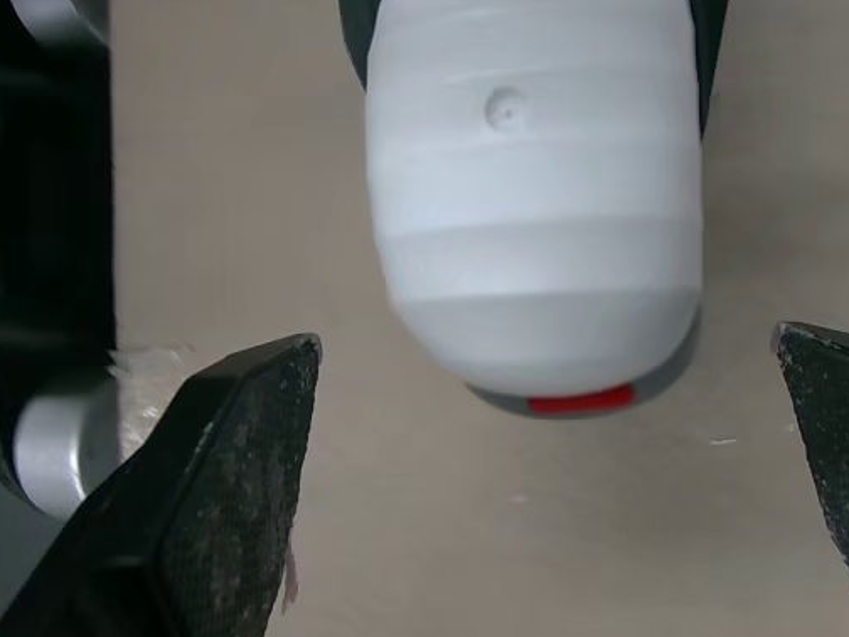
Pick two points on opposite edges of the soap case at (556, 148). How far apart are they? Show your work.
Real size ≈ 5.7 cm
Endpoints: (365, 159), (700, 141)
Apparent size = √((700 − 365)² + (159 − 141)²) = 335 px
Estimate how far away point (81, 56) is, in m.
0.330
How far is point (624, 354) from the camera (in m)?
0.109
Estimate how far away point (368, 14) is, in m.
0.137
